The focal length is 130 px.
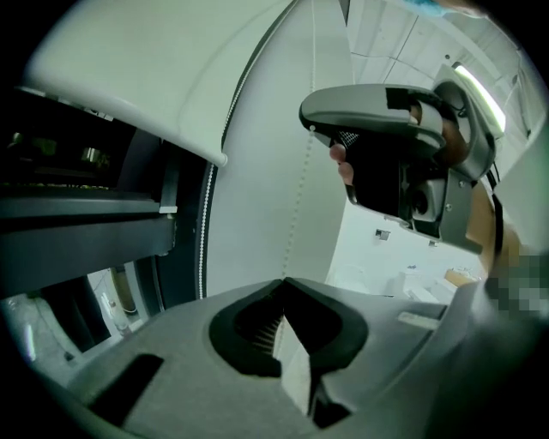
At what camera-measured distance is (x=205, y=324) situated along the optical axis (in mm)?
46

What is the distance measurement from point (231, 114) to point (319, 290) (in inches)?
12.06

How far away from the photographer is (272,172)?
20.6cm

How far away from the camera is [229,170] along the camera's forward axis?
218mm

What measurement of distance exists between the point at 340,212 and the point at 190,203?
0.261 m

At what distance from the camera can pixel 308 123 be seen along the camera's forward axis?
88 millimetres

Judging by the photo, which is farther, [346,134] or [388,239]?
[388,239]

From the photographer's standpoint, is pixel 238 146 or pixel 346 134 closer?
pixel 346 134

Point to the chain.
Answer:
(300,189)

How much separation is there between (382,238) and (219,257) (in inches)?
80.09

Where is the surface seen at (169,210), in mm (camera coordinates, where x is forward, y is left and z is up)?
(175, 177, 14)

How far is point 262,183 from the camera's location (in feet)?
0.693

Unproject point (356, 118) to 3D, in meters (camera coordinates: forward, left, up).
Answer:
(0.066, -0.053, 0.068)

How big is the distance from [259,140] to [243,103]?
10.2 cm

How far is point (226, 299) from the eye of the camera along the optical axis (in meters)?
0.070

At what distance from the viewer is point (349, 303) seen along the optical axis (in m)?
0.060

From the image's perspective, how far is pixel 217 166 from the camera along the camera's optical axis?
0.215 m

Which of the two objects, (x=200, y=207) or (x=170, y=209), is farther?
(x=200, y=207)
